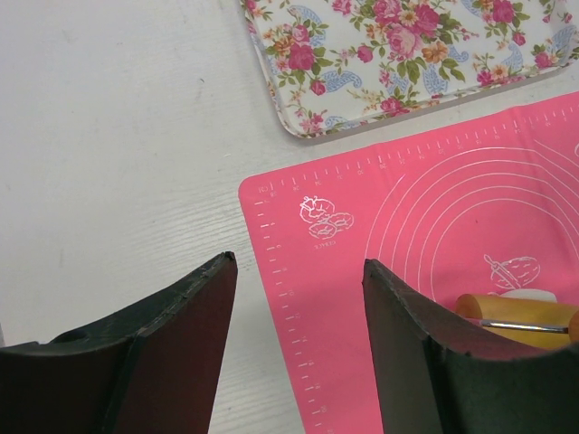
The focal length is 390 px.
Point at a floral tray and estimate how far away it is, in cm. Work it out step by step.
Pixel: (367, 61)
Endpoints: (263, 68), (555, 68)
Span in pixels = 555 − 263 = 292 px
Real span ≈ 26.7 cm
Depth = focal length × real span / span in pixels = 390 × 26.7 / 292 = 35.7 cm
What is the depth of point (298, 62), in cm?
34.1
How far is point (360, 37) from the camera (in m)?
0.350
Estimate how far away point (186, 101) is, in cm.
32.8
